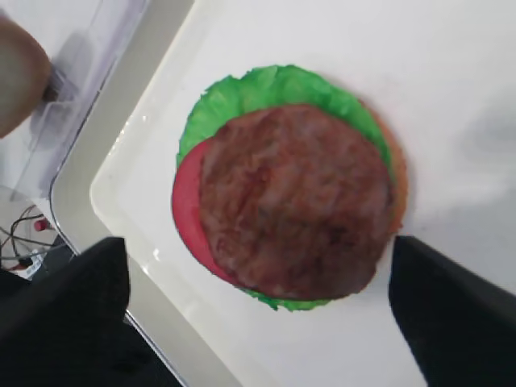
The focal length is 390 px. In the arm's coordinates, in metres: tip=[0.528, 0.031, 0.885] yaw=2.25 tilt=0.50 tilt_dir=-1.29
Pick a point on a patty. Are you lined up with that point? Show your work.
Patty: at (299, 198)
Spot straight below the gripper: (339, 198)
Gap right in the picture ≈ 0.001 m
Gap up in the picture ≈ 0.014 m
Picture right, in the arm's axes = (cos(yaw), sin(yaw)) = (cos(2.25), sin(2.25)) = (-0.628, 0.778)
Picture up, in the arm's axes = (-sin(yaw), cos(yaw)) = (-0.778, -0.628)
Move = gap right · picture right + gap up · picture up = 0.001 · (-0.628, 0.778) + 0.014 · (-0.778, -0.628) = (-0.012, -0.008) m
New position = tip + move = (0.528, 0.031) + (-0.012, -0.008) = (0.516, 0.023) m
Distance to move = √((-0.012)² + (-0.008)²) = 0.014 m
Lined up (within 0.02 m)? 0.014 < 0.02, so yes
